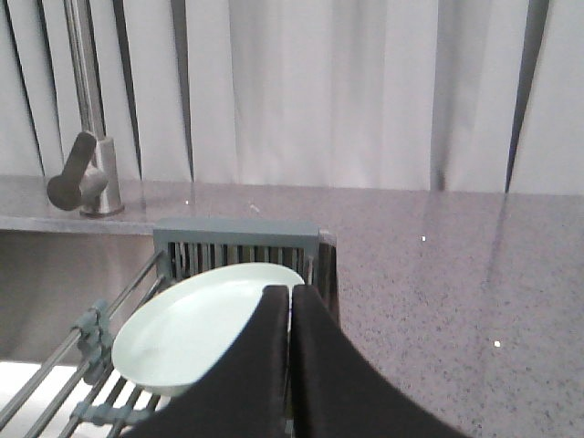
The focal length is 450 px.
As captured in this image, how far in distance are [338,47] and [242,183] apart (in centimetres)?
24.0

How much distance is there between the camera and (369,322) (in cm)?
35.3

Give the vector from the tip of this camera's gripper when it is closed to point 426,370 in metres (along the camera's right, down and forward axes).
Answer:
(0.089, 0.080, 0.182)

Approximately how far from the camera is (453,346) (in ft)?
1.071

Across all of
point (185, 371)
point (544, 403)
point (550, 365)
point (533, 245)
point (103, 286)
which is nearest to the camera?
point (544, 403)

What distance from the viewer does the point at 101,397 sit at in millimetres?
396

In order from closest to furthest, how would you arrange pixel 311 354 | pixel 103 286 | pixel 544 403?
pixel 311 354 → pixel 544 403 → pixel 103 286

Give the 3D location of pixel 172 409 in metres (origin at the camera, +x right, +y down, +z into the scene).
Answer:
(-0.017, 0.029, 0.064)

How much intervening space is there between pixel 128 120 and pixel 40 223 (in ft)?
0.662

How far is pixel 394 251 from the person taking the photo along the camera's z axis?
0.474m

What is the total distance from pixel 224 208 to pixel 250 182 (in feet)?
0.371

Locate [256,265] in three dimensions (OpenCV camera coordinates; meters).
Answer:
(-0.039, 0.066, 0.492)

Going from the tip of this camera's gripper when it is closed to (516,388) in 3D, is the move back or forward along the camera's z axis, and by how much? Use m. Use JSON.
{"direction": "forward", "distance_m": 0.167}

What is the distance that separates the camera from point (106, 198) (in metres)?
0.550

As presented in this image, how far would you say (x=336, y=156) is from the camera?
0.668 m

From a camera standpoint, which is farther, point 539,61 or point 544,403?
point 539,61

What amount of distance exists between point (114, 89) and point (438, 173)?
48.7 cm

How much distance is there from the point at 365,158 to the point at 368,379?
1.992 ft

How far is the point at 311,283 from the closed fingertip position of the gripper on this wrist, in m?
0.354

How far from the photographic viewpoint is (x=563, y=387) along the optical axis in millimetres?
288

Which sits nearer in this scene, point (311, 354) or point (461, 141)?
point (311, 354)

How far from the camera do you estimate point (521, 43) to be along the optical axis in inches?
22.83

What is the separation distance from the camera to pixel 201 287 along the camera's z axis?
19.52 inches

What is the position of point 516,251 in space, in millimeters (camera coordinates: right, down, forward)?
(232, 48, 474)

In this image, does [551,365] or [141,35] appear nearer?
[551,365]

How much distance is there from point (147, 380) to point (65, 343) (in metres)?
0.075

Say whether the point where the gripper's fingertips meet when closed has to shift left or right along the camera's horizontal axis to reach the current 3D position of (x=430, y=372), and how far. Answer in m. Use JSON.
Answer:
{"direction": "right", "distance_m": 0.090}
